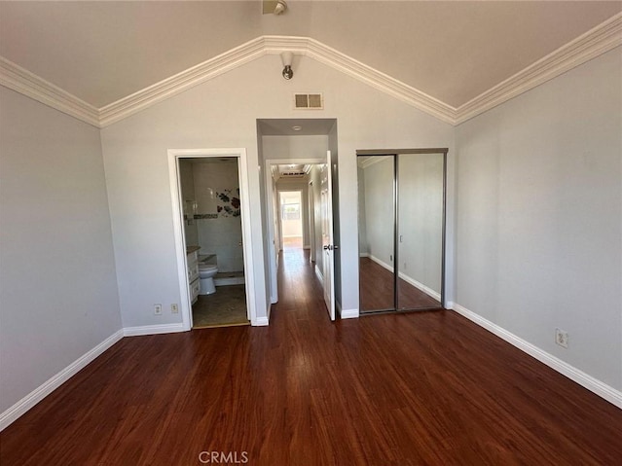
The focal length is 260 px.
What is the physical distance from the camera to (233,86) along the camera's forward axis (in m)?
2.86

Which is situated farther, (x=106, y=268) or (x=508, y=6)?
(x=106, y=268)

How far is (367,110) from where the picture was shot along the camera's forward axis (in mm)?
3055

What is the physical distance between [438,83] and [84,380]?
4338 millimetres

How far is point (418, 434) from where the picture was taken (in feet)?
5.22

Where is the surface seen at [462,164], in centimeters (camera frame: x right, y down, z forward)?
(179, -81, 311)

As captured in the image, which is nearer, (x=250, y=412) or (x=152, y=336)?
(x=250, y=412)

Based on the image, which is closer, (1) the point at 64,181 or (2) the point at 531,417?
(2) the point at 531,417

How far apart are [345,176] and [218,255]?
10.4ft

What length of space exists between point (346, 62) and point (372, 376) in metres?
3.14

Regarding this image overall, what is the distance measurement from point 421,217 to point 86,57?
3.77m

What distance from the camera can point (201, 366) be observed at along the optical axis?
2368mm

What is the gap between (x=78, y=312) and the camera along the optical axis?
236 centimetres

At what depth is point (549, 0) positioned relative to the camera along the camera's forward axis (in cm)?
165

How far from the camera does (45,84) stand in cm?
205

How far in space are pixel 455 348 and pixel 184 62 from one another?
381 cm

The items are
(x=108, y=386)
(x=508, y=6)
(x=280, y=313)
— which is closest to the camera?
(x=508, y=6)

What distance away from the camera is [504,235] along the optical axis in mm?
2589

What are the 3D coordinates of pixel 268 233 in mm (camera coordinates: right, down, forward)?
(-590, 12, 3634)

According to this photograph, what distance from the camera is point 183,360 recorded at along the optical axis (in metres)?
2.47

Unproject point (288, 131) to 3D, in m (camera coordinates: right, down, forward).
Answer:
(-0.29, -1.34, 3.47)

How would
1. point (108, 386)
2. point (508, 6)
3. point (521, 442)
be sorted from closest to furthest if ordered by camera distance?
point (521, 442)
point (508, 6)
point (108, 386)

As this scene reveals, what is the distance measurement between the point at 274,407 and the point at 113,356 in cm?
184
